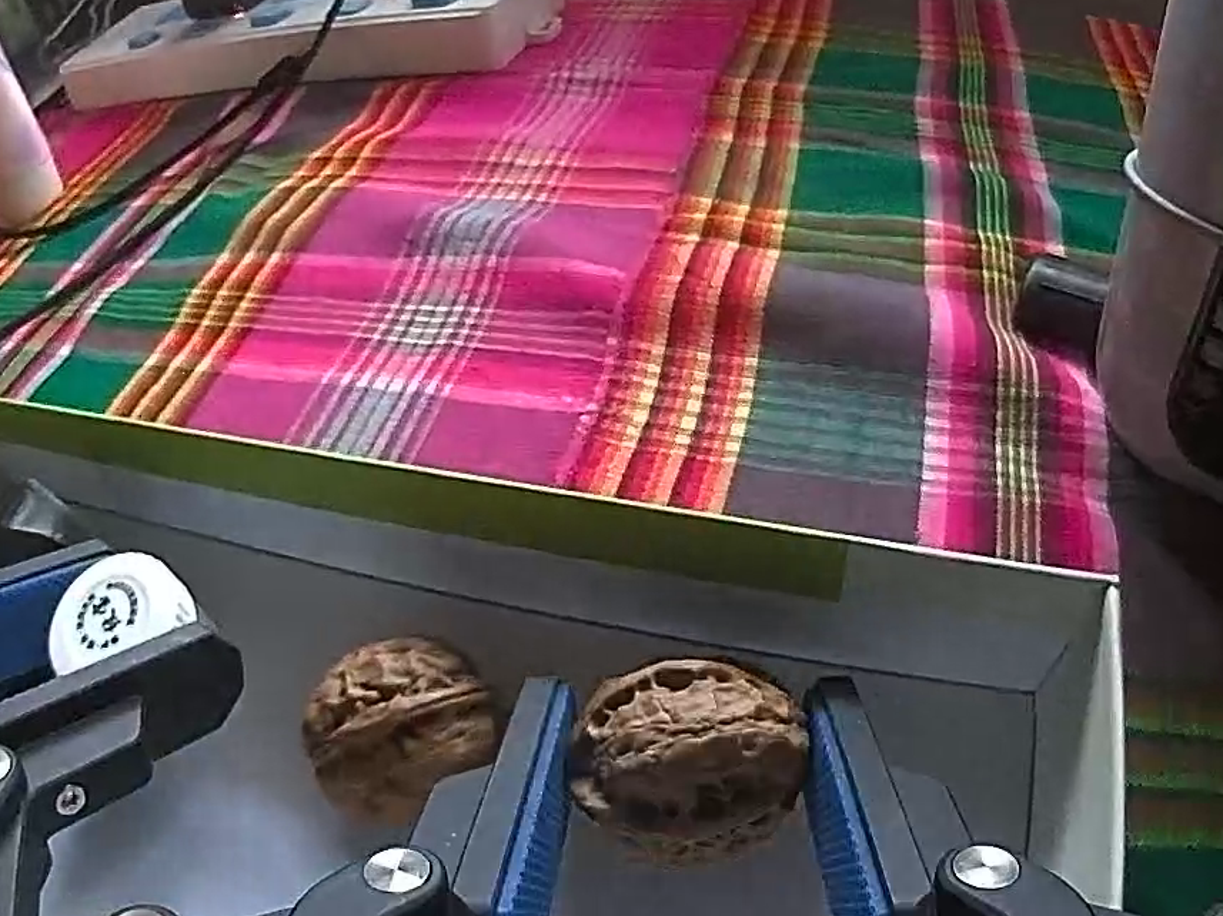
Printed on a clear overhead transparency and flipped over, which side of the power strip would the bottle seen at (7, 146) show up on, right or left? Right
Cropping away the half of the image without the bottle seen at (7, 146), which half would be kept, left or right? Left
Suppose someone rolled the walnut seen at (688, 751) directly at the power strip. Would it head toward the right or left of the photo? Left
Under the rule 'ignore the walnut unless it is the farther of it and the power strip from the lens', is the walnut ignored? Yes
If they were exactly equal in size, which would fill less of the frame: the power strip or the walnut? The power strip
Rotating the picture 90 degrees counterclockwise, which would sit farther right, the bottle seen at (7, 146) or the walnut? The walnut
